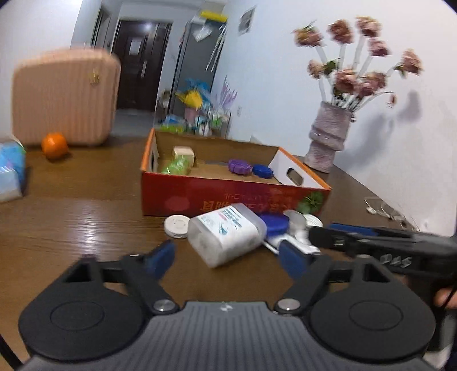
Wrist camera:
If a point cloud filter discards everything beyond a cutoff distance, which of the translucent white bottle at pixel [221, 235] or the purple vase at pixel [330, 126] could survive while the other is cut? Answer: the translucent white bottle
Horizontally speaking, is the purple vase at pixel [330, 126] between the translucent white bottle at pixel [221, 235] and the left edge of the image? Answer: no
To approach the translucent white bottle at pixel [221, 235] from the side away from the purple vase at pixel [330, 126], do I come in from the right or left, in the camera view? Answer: left
